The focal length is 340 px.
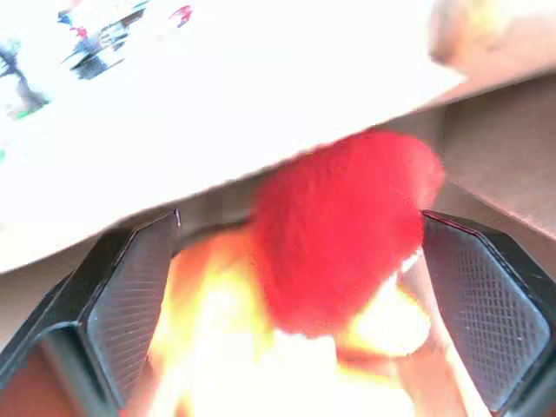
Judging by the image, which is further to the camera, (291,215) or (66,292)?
(291,215)

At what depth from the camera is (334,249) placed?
0.291ft

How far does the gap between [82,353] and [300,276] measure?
52 mm

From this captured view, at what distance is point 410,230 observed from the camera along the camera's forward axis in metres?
0.090

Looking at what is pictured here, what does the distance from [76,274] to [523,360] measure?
0.084 metres

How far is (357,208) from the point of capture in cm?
8.9

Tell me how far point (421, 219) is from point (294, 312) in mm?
42

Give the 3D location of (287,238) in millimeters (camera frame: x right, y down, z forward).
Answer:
(4, 8, 92)

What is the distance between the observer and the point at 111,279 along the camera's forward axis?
0.064m

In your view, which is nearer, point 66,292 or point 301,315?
point 66,292

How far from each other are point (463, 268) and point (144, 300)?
7.4 centimetres

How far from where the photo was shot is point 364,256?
0.289ft

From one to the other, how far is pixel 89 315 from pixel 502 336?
76mm

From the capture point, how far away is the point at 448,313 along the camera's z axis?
3.23 inches

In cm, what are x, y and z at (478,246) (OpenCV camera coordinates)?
(4.5, 0.8, 7.3)

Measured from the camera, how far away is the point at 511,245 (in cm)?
7.1

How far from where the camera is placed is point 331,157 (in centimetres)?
9.4

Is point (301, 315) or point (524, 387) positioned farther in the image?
point (301, 315)

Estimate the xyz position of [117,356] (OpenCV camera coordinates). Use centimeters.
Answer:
(-3.0, 2.9, 6.6)

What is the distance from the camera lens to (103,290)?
6.2 cm

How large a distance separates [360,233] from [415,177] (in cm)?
2.3
